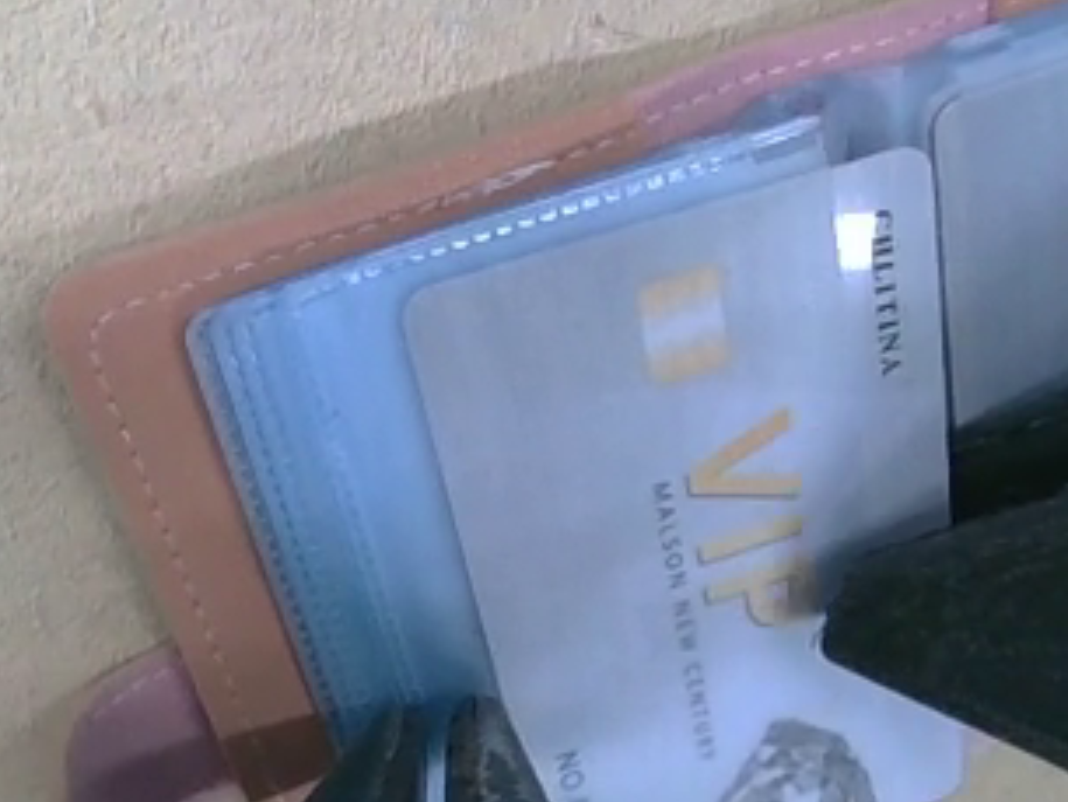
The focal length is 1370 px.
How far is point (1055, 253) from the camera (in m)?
0.151
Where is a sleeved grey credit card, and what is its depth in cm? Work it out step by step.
Location: (684, 408)
Endpoints: (479, 606), (943, 484)
Apparent size = sqrt((943 - 479)^2 + (606 - 484)^2) = 480 px
Physical size: about 5.3 cm
Depth = focal length * physical size / apparent size = 1370 * 5.3 / 480 = 15.1 cm
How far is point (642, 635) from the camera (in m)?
0.149
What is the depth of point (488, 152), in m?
0.132
